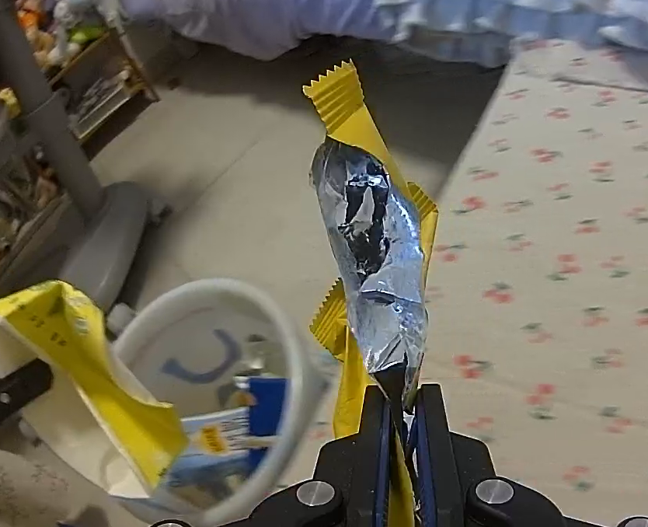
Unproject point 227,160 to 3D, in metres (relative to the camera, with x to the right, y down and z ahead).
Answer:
(-0.228, -0.236, 1.081)

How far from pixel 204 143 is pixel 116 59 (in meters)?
0.684

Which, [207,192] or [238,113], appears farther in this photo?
[238,113]

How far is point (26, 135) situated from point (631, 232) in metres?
0.986

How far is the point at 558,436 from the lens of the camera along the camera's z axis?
0.633ft

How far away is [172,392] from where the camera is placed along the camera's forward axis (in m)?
0.413

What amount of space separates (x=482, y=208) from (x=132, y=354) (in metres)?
0.293

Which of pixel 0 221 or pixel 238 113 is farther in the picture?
pixel 0 221

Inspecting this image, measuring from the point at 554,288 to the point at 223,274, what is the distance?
2.234ft

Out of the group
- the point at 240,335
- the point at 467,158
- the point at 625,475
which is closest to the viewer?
the point at 625,475

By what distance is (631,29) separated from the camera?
27.9cm

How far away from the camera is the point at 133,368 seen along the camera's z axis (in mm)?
374

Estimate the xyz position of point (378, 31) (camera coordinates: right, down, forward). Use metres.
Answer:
(0.070, -0.348, 0.658)

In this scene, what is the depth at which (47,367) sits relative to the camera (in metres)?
0.232

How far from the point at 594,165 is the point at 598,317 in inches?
4.42

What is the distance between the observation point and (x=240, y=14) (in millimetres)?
953

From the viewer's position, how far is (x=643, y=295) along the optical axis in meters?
0.210

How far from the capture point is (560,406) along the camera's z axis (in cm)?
20.1

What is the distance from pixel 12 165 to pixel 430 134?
82.8cm

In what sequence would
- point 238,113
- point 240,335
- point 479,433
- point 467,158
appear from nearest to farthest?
1. point 479,433
2. point 467,158
3. point 240,335
4. point 238,113

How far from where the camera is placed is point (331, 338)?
172 mm

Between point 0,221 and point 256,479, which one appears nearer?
point 256,479

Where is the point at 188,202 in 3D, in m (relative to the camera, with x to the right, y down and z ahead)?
(-0.307, -0.136, 1.045)
